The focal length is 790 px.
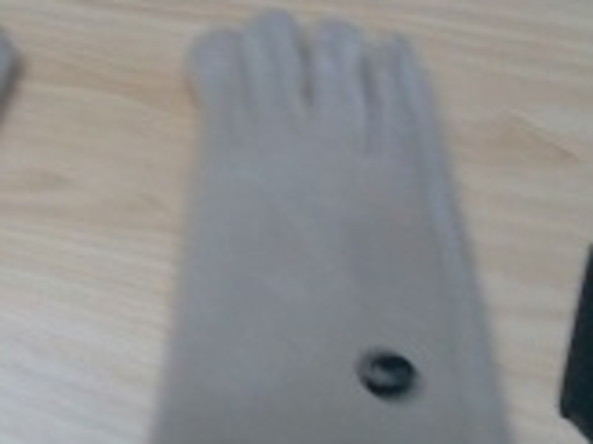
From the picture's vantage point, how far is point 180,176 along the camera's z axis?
273 mm

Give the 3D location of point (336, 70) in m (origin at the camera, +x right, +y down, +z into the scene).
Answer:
(0.013, -0.053, 0.285)

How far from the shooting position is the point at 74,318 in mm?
230

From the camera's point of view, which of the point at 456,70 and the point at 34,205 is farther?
the point at 456,70

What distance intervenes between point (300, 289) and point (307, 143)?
5.7 centimetres

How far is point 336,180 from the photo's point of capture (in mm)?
248

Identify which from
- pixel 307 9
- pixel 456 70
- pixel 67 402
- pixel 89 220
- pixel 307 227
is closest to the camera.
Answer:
pixel 67 402

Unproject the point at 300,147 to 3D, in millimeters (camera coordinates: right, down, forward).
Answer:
(0, -24, 257)

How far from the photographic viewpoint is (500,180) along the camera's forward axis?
10.85 inches

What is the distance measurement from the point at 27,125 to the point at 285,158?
0.106 metres

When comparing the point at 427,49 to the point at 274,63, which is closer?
the point at 274,63

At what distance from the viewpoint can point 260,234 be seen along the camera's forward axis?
23.4 centimetres

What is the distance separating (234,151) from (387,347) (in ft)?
0.281

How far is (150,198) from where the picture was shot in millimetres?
265

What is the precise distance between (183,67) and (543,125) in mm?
136

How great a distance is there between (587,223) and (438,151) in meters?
0.051

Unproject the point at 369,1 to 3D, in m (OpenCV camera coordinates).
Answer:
(0.030, -0.094, 0.351)

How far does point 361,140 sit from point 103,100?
107 millimetres

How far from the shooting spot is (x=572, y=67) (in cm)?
32.0

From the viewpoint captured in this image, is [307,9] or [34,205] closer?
[34,205]

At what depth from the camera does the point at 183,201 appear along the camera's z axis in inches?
10.42

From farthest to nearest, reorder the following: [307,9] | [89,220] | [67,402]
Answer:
[307,9]
[89,220]
[67,402]

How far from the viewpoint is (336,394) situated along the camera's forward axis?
0.200 metres
